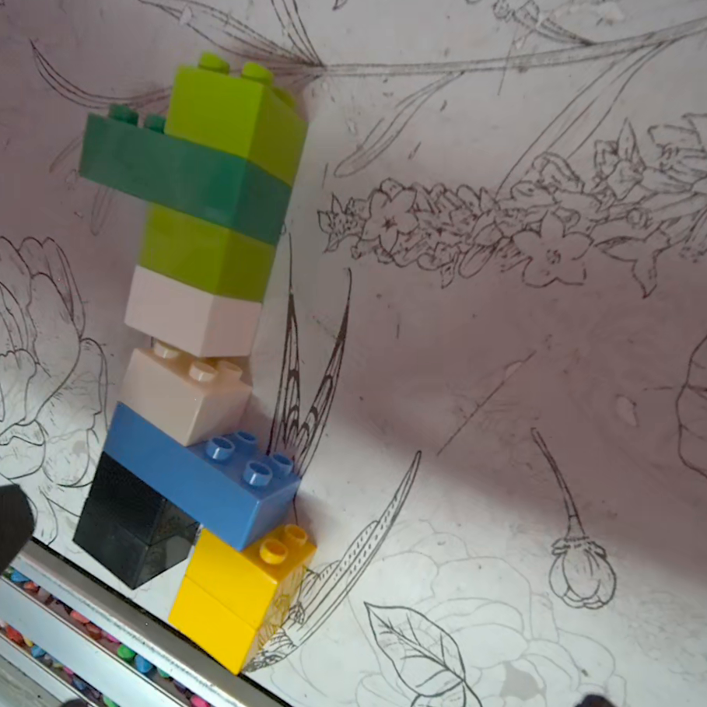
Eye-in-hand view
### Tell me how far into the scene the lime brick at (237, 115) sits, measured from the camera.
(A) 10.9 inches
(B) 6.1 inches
(B)

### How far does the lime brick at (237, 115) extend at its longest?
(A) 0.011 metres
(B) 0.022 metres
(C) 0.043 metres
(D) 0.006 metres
(C)

